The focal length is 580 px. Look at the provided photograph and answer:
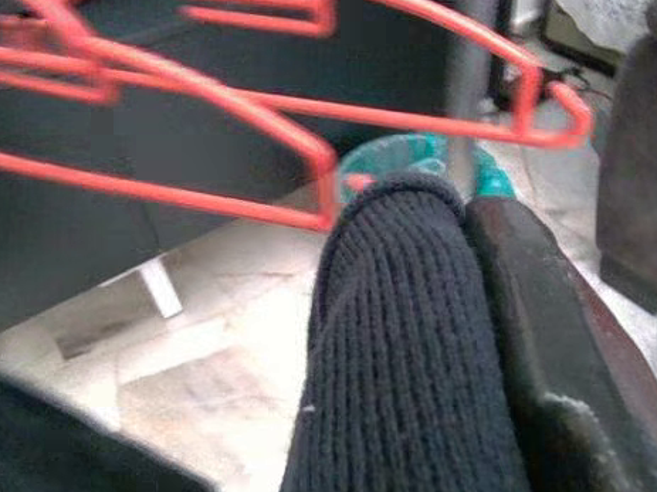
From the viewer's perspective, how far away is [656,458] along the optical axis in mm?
64

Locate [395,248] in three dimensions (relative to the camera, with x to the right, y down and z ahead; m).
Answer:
(0.008, 0.000, 0.069)

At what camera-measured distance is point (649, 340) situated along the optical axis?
91.0 centimetres

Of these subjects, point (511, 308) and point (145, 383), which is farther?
point (145, 383)

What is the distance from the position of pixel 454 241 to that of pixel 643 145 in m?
0.851

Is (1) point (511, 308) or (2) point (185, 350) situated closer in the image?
(1) point (511, 308)

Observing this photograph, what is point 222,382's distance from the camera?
37.15 inches

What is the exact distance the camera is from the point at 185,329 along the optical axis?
40.37 inches

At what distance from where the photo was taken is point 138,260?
0.855 meters

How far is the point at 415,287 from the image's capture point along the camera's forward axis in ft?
0.210

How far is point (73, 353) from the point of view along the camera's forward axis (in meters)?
1.018

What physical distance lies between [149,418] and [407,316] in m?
0.935

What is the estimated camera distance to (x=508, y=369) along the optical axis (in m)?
0.061

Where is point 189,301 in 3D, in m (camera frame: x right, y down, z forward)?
(-0.253, 0.100, 1.072)

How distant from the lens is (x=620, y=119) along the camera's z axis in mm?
803

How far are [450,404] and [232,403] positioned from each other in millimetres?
903

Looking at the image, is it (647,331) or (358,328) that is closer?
(358,328)

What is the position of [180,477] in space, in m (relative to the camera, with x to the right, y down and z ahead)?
(-0.070, 0.111, 0.281)

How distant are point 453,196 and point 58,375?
1043 mm

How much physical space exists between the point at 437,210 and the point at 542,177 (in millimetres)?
1229

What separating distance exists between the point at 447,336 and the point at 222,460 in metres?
0.865
